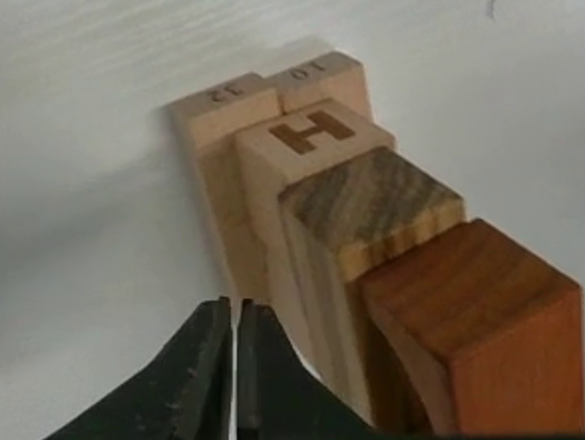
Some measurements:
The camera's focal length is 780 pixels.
Prompt: What is the depth value of the spot at pixel (x=4, y=271)? No need to be exact. Reply in plain English.
Response: I'd estimate 201 mm.

Prompt: If I drew a straight line from the spot at pixel (x=36, y=343) to the spot at pixel (x=335, y=317), how long would it be? No need to be exact. Reply in plain English.
Response: Around 94 mm, point to point.

Prompt: Is the distance from the camera to the spot at pixel (x=363, y=235) smaller than the distance from the camera to the spot at pixel (x=116, y=144)? Write 1 for yes and 0 for no.
Response: 1

Prompt: What's the range from the camera to the spot at pixel (x=142, y=295)? No need to be exact. Reply in plain English.
Response: Looks like 222 mm.

Prompt: What's the additional depth of the spot at pixel (x=2, y=223) compared with the spot at pixel (x=335, y=317)? No need to be exact. Reply in plain English.
Response: The spot at pixel (x=2, y=223) is farther by 28 mm.

Prompt: From this vantage point, how far off is the spot at pixel (x=36, y=343)? No need to be exact. Reply in plain English.
Response: About 214 mm from the camera.

Prompt: Please estimate how far the spot at pixel (x=2, y=223) lies from the spot at pixel (x=363, y=235). No need to be exact. Reply in plain English.
Response: The distance is about 96 mm.

